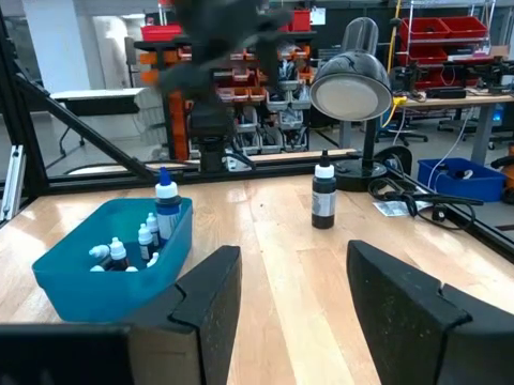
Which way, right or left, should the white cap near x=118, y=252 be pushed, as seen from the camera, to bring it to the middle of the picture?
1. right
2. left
1
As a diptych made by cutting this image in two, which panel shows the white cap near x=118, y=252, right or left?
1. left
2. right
1
